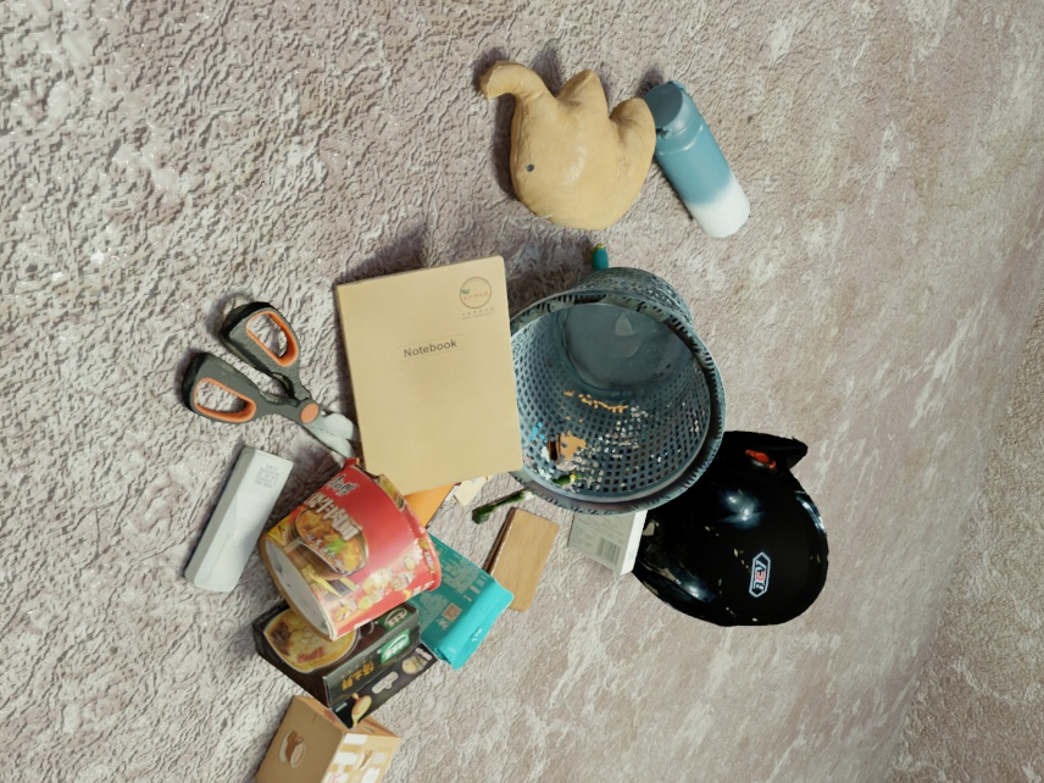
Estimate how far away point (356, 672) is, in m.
0.984
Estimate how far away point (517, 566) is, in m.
1.276
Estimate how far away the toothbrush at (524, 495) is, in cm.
126.1
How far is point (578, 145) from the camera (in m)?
0.994
